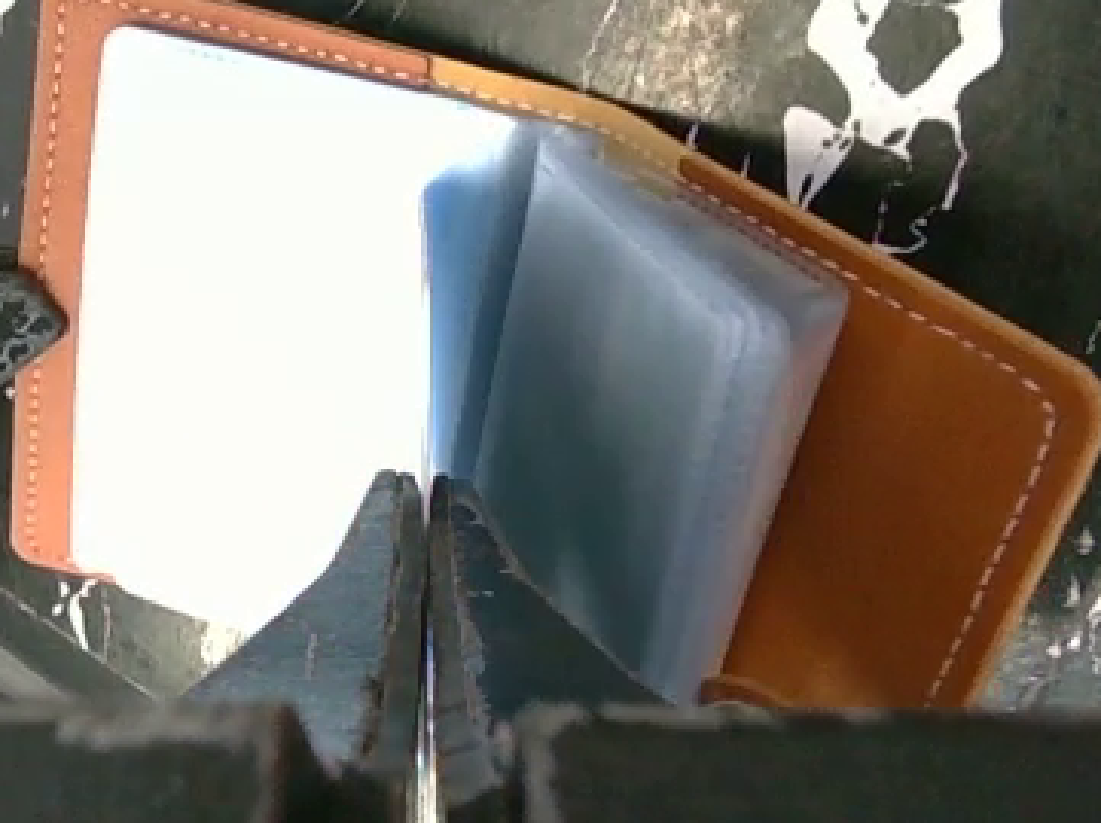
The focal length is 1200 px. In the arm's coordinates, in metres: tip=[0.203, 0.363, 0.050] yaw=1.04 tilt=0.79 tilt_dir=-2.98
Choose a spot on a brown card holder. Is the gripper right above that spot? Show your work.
Brown card holder: pixel (953, 440)
Where the gripper would land: (565, 423)
Offset right in the picture ≈ 0.058 m
Offset up in the picture ≈ 0.019 m
Picture right, in the arm's axes = (cos(yaw), sin(yaw)) = (cos(1.04), sin(1.04)) = (0.506, 0.862)
Picture up, in the arm's axes = (-sin(yaw), cos(yaw)) = (-0.862, 0.506)
Move = offset right * picture right + offset up * picture up = 0.058 * (0.506, 0.862) + 0.019 * (-0.862, 0.506) = (0.013, 0.060) m
Target = tip + move = (0.203, 0.363) + (0.013, 0.060) = (0.216, 0.423) m
Distance to move = sqrt(0.013^2 + 0.060^2) = 0.061 m
Lined up (within 0.02 m)? 0.061 >= 0.02, so no
